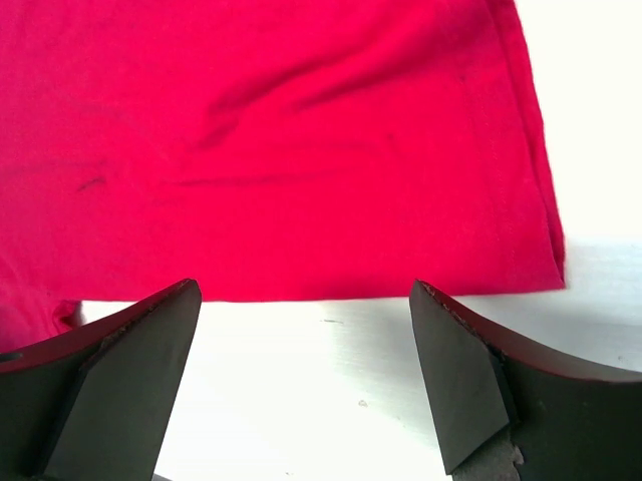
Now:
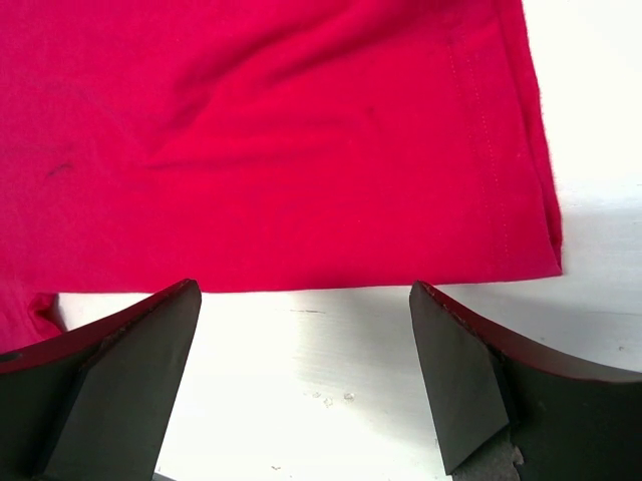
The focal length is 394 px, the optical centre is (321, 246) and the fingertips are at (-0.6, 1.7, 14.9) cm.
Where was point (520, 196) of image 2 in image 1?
[525, 216]
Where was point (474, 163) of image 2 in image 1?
[484, 186]
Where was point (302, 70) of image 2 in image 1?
[327, 99]
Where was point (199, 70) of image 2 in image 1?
[230, 97]
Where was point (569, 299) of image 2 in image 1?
[572, 311]
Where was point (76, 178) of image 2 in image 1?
[107, 193]
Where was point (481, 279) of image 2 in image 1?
[491, 291]
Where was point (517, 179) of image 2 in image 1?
[523, 201]
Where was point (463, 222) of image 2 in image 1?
[474, 239]
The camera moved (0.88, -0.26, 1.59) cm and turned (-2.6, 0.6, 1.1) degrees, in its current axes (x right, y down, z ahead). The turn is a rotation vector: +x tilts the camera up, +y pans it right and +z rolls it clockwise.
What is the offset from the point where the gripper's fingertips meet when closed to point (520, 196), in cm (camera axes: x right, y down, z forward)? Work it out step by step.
In image 1: (525, 216)
Lens distortion: small
Corrected for the turn = (525, 216) rotated by (2.6, -0.6, -1.1) degrees = (520, 194)
Shift in y = 194 - 196 = -2 px, too small to triangulate
Estimated depth ≈ 15.8 cm
Right of the camera = (x - centre x) × depth / focal length = (520 - 321) × 15.8 / 394 = 8.0 cm
Down from the camera = (y - centre y) × depth / focal length = (196 - 246) × 15.8 / 394 = -2.0 cm
Offset = (right, down, depth) - fingertips = (8.0, -2.0, 15.8) - (-0.6, 1.7, 14.9) = (8.6, -3.7, 0.9) cm
Between the fingers? no
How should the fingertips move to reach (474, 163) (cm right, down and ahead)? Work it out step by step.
In image 1: (484, 186)
Lens distortion: small
Corrected for the turn = (484, 186) rotated by (2.6, -0.6, -1.1) degrees = (479, 165)
Shift in x = 479 - 474 = 5 px, too small to triangulate
Estimated depth ≈ 16.3 cm
Right of the camera = (x - centre x) × depth / focal length = (474 - 321) × 16.3 / 394 = 6.3 cm
Down from the camera = (y - centre y) × depth / focal length = (163 - 246) × 16.3 / 394 = -3.4 cm
Offset = (right, down, depth) - fingertips = (6.3, -3.4, 16.3) - (-0.6, 1.7, 14.9) = (6.9, -5.1, 1.4) cm
Between the fingers? no
